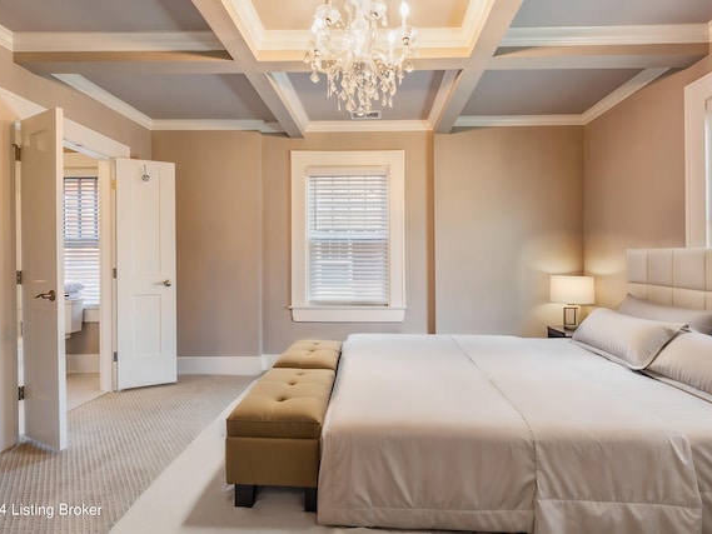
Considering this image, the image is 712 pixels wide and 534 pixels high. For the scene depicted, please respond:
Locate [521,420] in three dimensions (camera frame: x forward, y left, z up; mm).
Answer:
(1543, -672, -625)

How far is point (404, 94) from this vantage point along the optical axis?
3.38 m

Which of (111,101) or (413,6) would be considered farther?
(111,101)

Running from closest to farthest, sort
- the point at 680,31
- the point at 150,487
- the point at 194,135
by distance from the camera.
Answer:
the point at 150,487 < the point at 680,31 < the point at 194,135

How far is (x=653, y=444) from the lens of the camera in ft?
4.63

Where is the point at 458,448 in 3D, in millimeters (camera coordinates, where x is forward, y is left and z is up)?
(1487, -402, -708)

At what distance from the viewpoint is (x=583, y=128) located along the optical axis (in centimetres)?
398

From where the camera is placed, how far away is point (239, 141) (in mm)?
4133

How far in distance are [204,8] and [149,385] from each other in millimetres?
3277

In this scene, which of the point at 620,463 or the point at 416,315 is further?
the point at 416,315

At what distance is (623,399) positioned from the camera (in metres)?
1.72

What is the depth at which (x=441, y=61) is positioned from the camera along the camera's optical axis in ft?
8.51

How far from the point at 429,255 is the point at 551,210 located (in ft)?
4.45

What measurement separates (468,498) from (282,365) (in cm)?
140

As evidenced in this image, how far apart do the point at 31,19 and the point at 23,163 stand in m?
0.89

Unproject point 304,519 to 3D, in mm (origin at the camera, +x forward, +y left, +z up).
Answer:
(1710, 228, -1128)

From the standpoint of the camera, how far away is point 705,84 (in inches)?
96.8

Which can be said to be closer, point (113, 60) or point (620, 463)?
point (620, 463)

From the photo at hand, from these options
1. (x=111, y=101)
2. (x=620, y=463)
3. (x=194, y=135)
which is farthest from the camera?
(x=194, y=135)

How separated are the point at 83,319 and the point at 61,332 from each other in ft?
6.78

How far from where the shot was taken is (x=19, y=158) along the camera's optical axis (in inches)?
102

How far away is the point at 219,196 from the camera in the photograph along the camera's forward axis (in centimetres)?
415

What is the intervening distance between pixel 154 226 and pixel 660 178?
4394 millimetres
